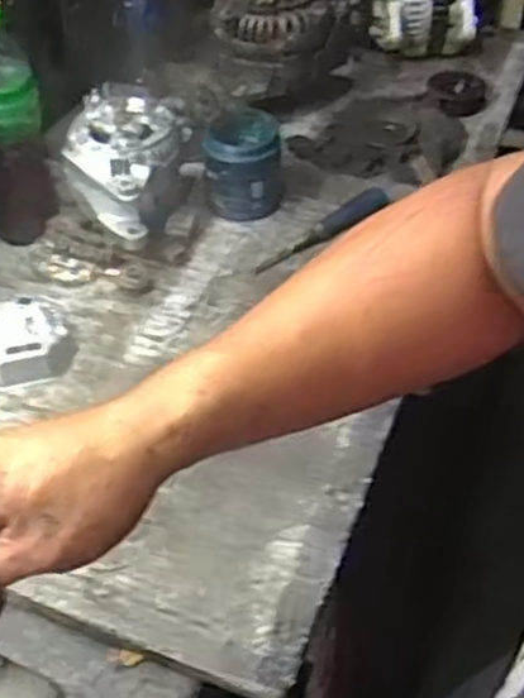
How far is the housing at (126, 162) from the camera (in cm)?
103.1
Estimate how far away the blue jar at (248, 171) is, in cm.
108.8
